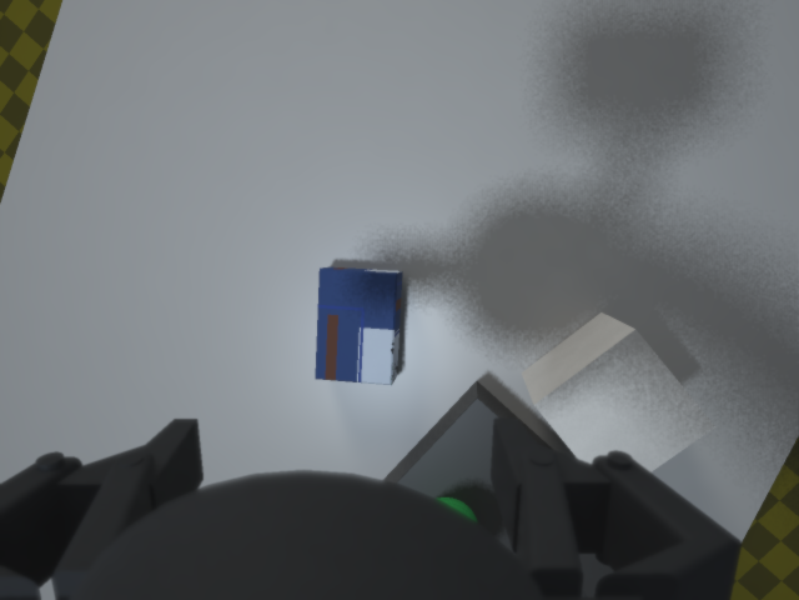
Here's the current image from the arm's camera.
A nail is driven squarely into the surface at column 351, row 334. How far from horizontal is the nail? about 90 degrees
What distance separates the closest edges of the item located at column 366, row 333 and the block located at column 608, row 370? about 6.5 centimetres
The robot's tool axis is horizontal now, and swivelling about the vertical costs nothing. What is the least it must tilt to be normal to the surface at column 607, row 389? about 90 degrees
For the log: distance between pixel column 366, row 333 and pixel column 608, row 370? about 11.4 centimetres
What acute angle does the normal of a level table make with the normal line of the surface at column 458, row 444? about 0 degrees
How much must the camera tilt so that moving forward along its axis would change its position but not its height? about 81 degrees
